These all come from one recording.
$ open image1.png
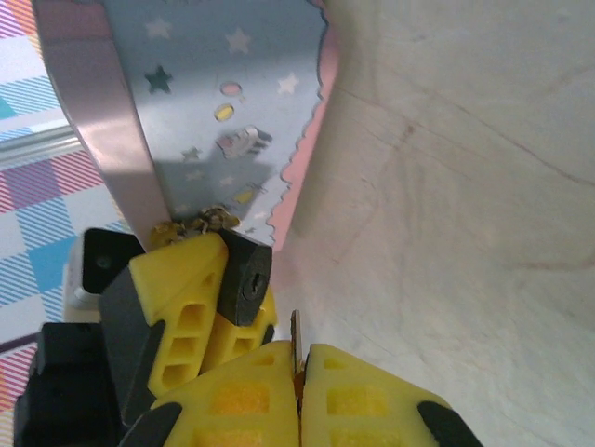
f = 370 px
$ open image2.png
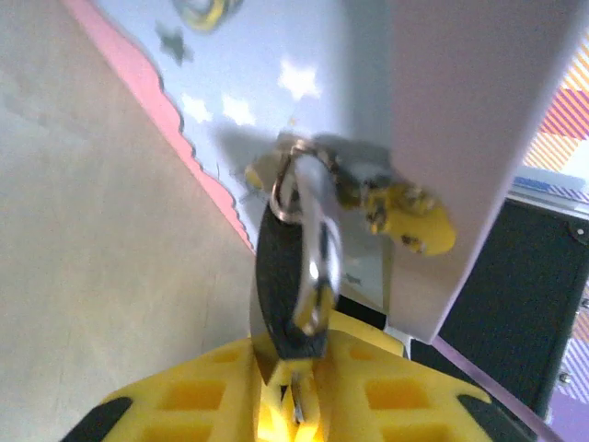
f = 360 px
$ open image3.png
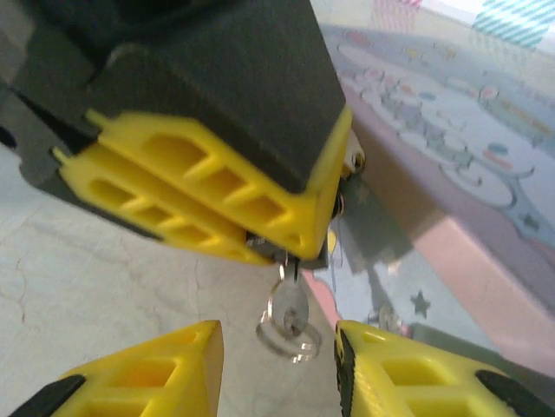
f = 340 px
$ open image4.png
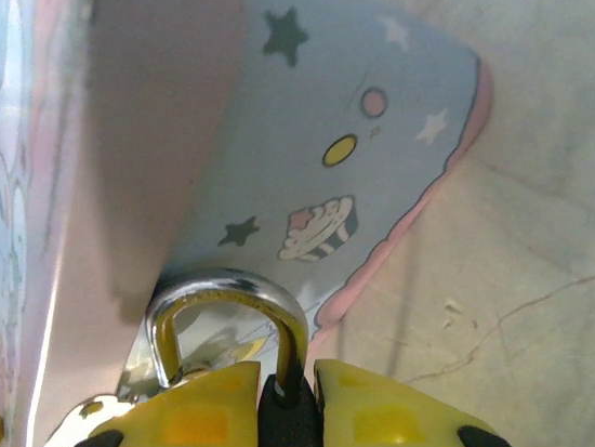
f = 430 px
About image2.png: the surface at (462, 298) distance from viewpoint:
476 mm.
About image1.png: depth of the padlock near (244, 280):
133 mm.
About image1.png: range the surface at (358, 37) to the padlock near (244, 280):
88 mm.
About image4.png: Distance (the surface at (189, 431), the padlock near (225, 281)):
26 mm.
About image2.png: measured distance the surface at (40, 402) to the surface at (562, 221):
593 mm.
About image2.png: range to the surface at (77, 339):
88 mm.
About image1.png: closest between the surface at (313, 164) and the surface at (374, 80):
The surface at (374, 80).
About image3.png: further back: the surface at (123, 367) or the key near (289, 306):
The key near (289, 306).
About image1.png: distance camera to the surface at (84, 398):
143 mm.
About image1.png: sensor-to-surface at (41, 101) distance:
655 mm.
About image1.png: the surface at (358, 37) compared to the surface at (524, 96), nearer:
The surface at (524, 96).
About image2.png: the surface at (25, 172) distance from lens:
69 mm.
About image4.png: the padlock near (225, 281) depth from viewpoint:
72 mm.
